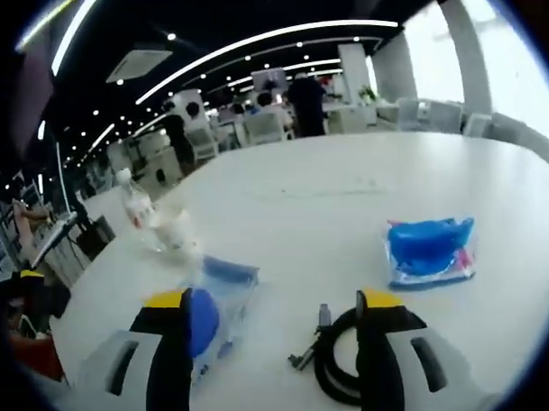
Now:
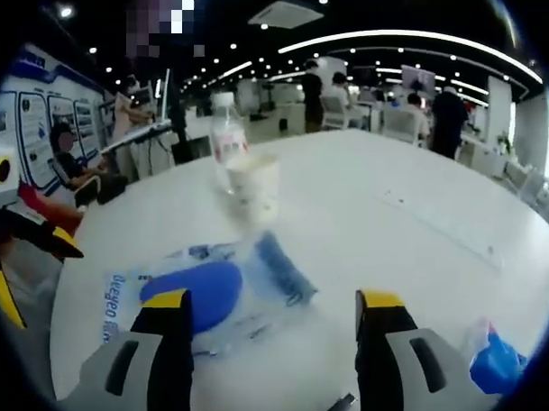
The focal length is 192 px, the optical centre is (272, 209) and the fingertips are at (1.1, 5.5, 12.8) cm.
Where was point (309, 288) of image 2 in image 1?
[252, 269]
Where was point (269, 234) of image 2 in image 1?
[207, 257]
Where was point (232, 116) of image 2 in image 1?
[132, 186]
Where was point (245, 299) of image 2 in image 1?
[221, 305]
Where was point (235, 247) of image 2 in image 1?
[188, 282]
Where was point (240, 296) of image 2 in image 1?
[217, 307]
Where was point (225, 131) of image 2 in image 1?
[135, 200]
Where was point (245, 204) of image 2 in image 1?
[178, 247]
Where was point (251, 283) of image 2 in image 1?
[217, 293]
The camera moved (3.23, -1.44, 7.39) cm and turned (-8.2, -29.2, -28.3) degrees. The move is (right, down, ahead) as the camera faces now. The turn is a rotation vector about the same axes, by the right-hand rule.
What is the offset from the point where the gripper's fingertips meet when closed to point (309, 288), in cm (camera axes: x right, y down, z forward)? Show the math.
In image 1: (252, 269)
Lens distortion: too large to triangulate
Estimated depth: about 13.5 cm
Right of the camera: about 2.8 cm
Down from the camera: about 6.0 cm
From the fingertips = (right, down, depth) - fingertips = (2.8, 6.0, 13.5) - (1.1, 5.5, 12.8) = (1.7, 0.5, 0.7) cm
Between the fingers? maybe
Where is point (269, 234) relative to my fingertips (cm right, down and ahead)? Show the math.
In image 1: (207, 257)
Lens distortion: too large to triangulate
Estimated depth: about 20.3 cm
Right of the camera = (x - centre x) * depth / focal length = (269 - 272) * 20.3 / 192 = -0.3 cm
Down from the camera = (y - centre y) * depth / focal length = (234 - 209) * 20.3 / 192 = 2.6 cm
From the fingertips = (right, down, depth) - fingertips = (-0.3, 2.6, 20.3) - (1.1, 5.5, 12.8) = (-1.4, -2.9, 7.5) cm
Between the fingers? no
